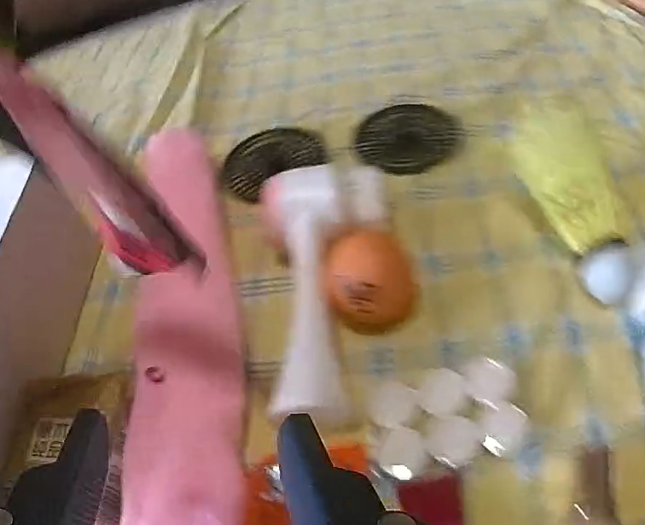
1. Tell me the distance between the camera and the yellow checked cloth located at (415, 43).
38.0 centimetres
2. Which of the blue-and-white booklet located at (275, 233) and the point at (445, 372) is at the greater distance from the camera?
blue-and-white booklet not visible
